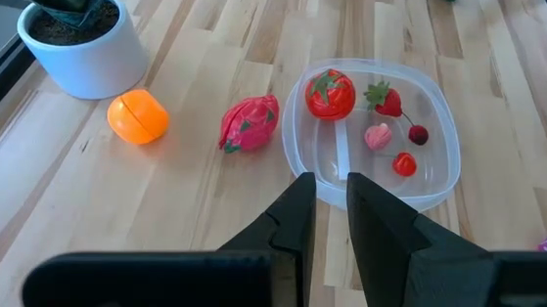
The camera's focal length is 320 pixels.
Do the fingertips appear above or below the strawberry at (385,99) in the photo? below
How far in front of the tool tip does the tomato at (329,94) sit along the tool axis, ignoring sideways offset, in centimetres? 20
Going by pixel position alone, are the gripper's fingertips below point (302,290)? no
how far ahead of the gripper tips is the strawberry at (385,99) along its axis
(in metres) 0.25
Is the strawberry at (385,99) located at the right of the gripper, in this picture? yes
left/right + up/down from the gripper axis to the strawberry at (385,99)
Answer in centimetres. right 7 / down 3
